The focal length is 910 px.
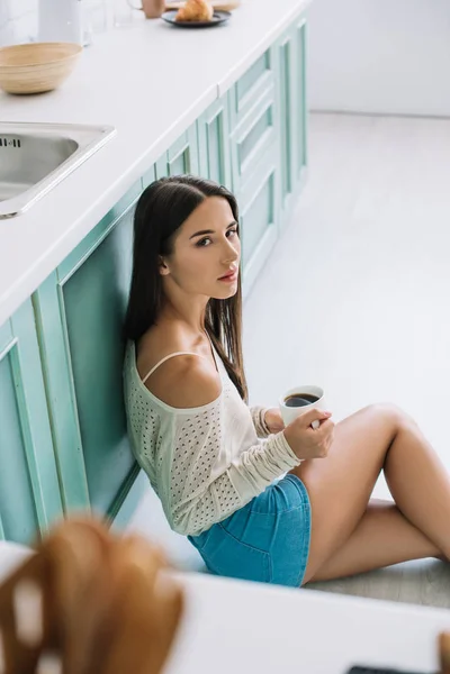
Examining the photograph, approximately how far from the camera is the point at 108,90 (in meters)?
2.15

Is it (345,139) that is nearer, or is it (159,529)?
(159,529)

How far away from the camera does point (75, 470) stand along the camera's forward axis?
1562 mm

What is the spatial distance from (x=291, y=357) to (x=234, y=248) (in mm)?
1070

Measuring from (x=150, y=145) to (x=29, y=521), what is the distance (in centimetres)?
74

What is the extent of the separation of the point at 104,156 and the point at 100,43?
111 centimetres

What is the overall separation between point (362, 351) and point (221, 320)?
0.94 meters

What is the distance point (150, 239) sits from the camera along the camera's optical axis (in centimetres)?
161

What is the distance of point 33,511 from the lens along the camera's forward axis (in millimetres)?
1430

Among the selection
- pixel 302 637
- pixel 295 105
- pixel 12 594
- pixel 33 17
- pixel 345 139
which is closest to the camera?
pixel 12 594

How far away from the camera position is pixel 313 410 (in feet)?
5.21

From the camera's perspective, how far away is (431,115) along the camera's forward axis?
5.02 meters

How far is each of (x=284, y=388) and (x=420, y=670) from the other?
1.97 meters

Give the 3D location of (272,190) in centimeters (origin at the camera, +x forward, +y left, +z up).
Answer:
(319, -17, 51)

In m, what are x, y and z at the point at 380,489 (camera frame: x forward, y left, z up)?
(2.11, -0.36, -0.35)

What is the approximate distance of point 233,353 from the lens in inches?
73.0

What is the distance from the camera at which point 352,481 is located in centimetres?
177

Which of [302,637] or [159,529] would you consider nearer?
[302,637]

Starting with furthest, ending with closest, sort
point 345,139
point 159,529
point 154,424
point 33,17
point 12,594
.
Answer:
point 345,139 → point 33,17 → point 159,529 → point 154,424 → point 12,594

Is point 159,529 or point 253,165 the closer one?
point 159,529

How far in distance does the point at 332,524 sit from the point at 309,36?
392cm

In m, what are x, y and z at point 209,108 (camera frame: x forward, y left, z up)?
(2.28, 0.04, 0.57)

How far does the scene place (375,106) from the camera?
5.11 meters
